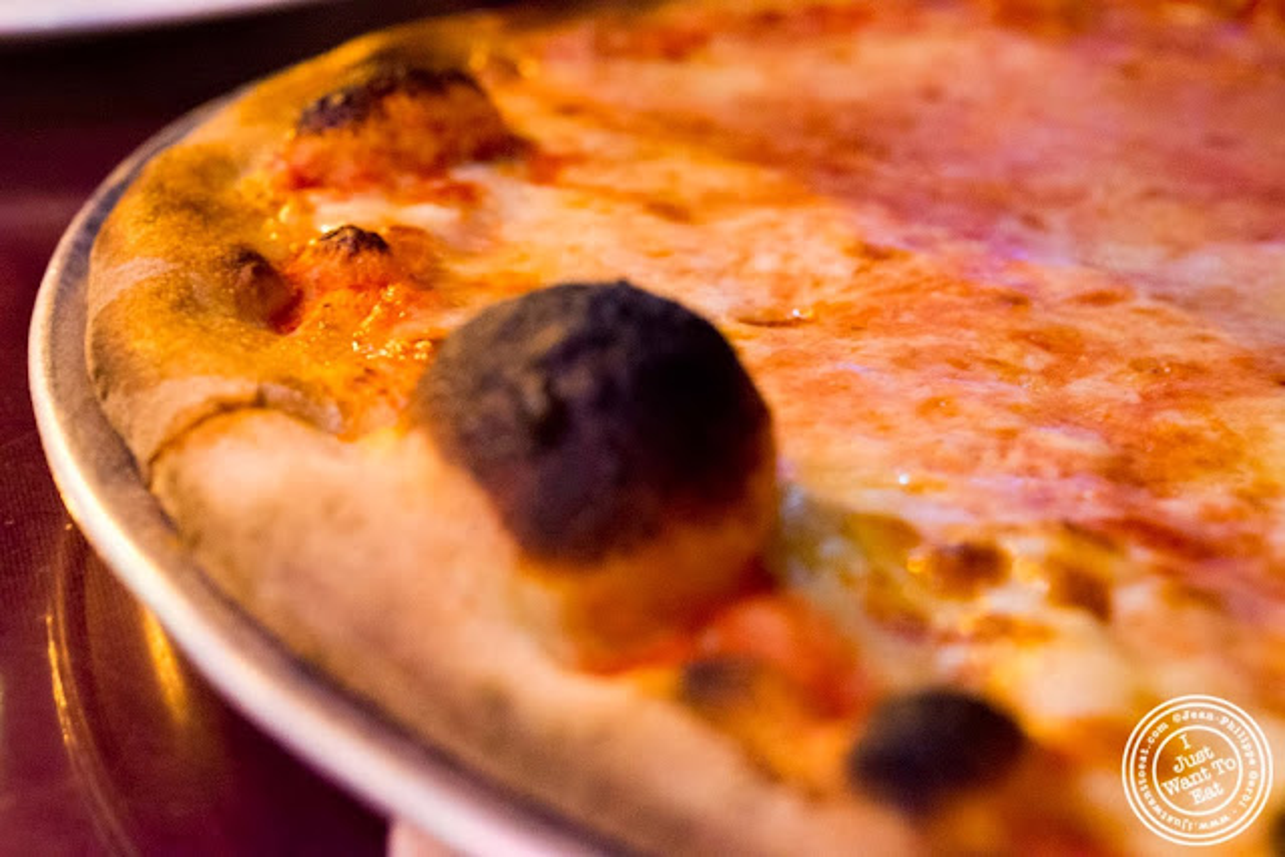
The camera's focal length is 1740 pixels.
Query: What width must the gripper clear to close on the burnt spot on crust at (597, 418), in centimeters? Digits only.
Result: 4.0
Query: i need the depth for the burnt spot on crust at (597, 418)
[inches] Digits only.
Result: 7.6
